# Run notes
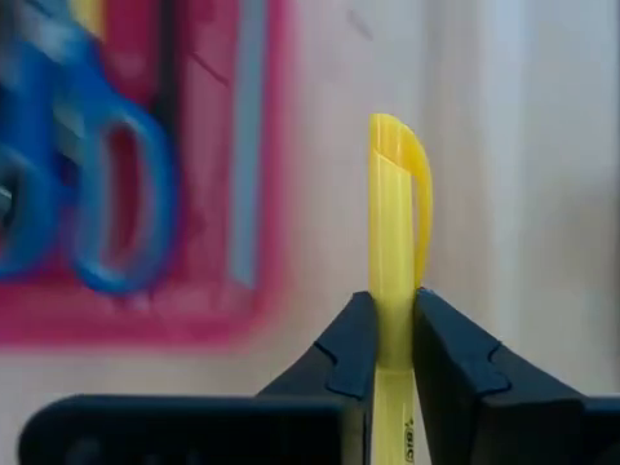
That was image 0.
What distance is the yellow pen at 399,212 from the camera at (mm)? About 101mm from the camera.
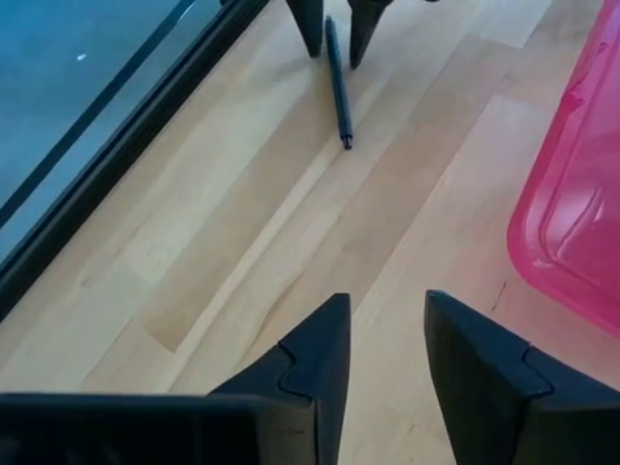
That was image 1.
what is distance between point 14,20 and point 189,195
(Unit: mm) 2350mm or so.
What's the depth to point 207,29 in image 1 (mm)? About 397mm.
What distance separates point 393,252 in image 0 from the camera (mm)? 101mm, roughly.
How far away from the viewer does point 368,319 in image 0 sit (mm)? It's roughly 87mm from the lens.
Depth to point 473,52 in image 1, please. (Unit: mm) It's about 336mm away.
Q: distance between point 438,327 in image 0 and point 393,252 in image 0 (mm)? About 25mm apart.
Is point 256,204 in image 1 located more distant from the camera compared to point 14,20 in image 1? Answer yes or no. no
